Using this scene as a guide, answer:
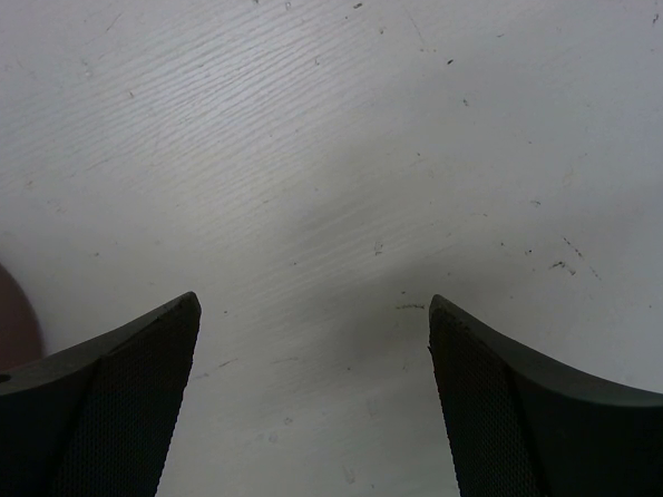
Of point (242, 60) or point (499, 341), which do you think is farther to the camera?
point (242, 60)

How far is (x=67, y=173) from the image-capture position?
0.24 m

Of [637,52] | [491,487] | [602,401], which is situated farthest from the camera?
[637,52]

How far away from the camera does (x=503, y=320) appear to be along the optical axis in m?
0.25

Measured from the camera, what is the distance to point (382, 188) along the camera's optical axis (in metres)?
0.24

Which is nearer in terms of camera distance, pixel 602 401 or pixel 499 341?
pixel 602 401

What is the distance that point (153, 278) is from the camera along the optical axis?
0.25m

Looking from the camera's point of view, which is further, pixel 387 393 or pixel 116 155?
pixel 387 393

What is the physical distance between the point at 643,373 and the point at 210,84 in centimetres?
29.3

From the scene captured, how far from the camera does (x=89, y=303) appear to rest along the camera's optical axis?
25.2cm

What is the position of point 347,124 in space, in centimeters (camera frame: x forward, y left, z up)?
(23.1, -0.8, 6.5)

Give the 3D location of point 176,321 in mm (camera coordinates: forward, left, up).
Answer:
(127, 46, -21)

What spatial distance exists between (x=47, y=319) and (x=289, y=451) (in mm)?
165

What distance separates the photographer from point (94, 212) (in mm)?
243

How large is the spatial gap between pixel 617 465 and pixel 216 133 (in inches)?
8.77

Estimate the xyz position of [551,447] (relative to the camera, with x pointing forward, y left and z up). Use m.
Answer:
(0.065, -0.033, -0.030)

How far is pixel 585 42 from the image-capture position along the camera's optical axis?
0.22 m

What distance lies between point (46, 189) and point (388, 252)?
0.19m

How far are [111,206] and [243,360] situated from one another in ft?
0.38

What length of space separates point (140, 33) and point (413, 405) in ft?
0.83

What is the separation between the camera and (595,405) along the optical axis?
57 mm

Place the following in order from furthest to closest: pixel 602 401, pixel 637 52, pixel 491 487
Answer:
pixel 637 52 > pixel 491 487 > pixel 602 401

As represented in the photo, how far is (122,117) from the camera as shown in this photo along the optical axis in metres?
0.23
